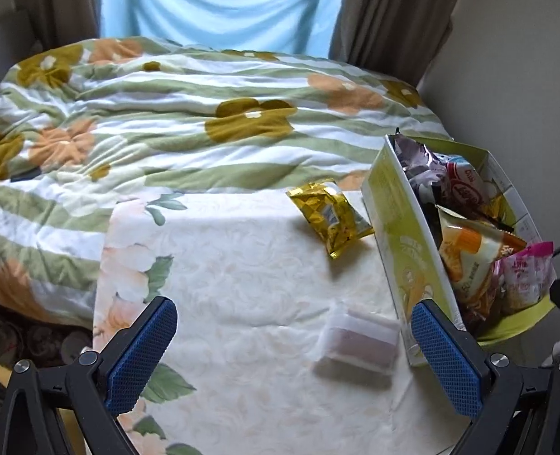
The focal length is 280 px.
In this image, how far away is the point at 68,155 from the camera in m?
0.652

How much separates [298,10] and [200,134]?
91.9cm

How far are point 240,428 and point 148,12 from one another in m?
1.566

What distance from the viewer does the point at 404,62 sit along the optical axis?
1.187 meters

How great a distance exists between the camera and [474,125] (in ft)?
3.111

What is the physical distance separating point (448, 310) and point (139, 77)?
1.090 metres

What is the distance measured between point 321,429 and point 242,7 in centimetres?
153.0

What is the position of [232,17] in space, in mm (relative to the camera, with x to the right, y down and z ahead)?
(-253, -1021, 1066)

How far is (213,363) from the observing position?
292 millimetres

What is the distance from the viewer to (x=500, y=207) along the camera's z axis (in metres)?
0.404

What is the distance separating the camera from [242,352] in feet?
1.002

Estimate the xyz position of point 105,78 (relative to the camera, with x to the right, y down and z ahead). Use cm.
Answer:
(-68.4, -56.4, 80.4)

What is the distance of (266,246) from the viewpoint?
1.286 ft

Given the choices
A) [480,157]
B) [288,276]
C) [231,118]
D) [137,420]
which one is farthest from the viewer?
[231,118]

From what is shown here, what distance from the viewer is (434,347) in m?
0.086

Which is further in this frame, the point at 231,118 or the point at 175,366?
the point at 231,118

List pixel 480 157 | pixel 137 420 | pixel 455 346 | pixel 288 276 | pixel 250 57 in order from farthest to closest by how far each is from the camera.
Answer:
1. pixel 250 57
2. pixel 480 157
3. pixel 288 276
4. pixel 137 420
5. pixel 455 346

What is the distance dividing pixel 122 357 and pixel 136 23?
1.534 meters

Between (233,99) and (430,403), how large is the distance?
937 mm

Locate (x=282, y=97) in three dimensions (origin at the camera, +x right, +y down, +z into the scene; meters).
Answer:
(0.005, -0.447, 0.883)

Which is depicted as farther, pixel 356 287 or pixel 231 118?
pixel 231 118

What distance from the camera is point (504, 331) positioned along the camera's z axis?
0.276 metres
